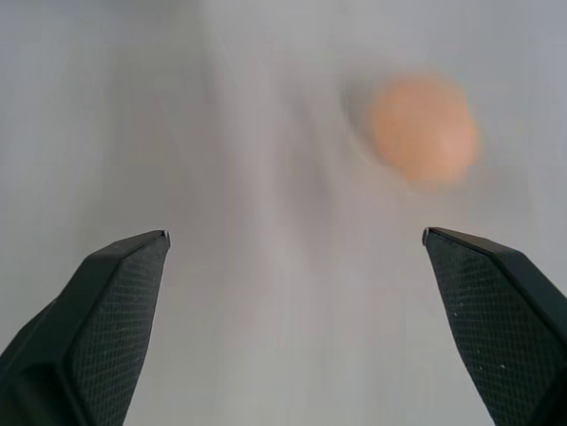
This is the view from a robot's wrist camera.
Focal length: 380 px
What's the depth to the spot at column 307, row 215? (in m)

around 0.180 metres

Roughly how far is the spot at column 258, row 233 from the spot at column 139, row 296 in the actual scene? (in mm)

around 93 millimetres

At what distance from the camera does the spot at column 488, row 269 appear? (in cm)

around 7.4 centimetres

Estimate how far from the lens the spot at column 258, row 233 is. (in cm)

around 17.2 centimetres

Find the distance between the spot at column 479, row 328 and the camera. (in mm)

around 77 millimetres

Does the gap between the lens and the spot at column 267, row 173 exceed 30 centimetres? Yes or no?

no

